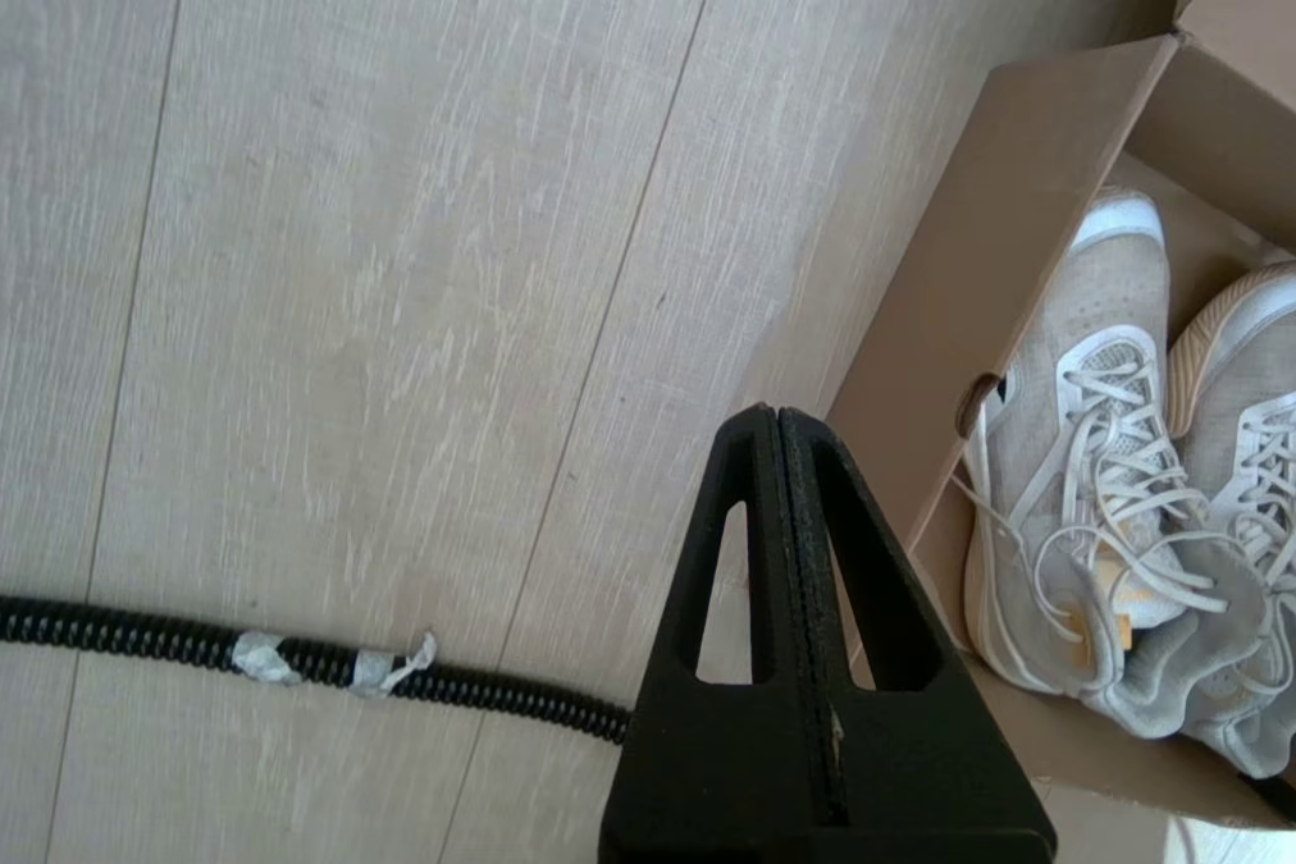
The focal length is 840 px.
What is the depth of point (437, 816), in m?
0.505
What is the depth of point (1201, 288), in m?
0.466
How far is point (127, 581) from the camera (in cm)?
42.8
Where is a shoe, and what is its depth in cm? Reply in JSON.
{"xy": [1258, 356], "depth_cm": 42.5}
